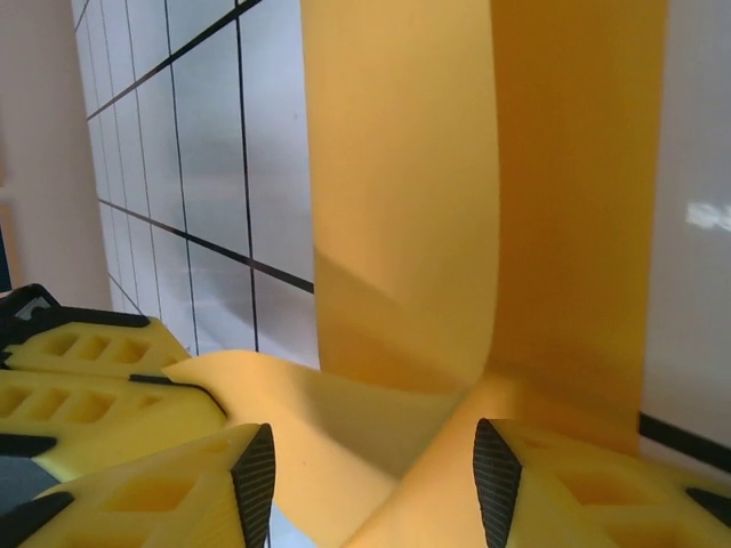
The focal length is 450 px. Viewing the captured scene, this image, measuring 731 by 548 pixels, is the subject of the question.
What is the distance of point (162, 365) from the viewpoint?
0.13 metres

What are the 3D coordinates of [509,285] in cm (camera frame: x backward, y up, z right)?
(-9.1, -0.1, 2.9)

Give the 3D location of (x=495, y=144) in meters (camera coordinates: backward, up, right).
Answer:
(-0.089, 0.026, 0.026)

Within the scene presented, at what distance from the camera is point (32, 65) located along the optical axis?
0.56 metres

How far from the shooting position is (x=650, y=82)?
0.07 metres

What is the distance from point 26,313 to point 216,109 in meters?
0.12

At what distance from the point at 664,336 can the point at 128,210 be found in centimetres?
45.2

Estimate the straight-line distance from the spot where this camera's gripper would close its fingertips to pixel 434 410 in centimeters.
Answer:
2.6

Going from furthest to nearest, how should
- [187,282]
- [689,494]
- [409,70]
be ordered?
[187,282]
[409,70]
[689,494]

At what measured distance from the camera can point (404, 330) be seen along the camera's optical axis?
119 millimetres

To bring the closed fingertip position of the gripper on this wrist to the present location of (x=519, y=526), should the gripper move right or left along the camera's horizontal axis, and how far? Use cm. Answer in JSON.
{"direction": "right", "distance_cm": 2.1}

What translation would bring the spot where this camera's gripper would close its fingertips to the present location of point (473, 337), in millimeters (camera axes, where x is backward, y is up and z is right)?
(-7, 21, 22)

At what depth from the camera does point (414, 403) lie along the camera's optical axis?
12.0 centimetres

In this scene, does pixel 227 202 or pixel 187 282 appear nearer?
pixel 227 202

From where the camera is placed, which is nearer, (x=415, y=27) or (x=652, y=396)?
(x=652, y=396)

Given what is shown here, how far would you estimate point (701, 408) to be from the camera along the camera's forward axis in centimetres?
6.7

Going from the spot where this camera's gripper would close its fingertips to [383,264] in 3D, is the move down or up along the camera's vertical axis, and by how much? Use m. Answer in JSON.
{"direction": "up", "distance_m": 0.038}

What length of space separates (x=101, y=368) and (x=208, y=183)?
126mm

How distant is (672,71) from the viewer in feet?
0.21

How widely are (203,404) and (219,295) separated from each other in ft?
0.41

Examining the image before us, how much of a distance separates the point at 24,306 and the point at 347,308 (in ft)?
0.41

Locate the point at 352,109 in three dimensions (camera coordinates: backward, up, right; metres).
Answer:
(-0.123, 0.047, -0.003)

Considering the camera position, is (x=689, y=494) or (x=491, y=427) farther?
(x=491, y=427)

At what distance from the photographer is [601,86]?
0.07 m

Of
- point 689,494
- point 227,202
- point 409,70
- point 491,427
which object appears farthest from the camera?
point 227,202

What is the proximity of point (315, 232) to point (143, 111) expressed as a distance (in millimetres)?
246

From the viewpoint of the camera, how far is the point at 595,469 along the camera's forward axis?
0.227 feet
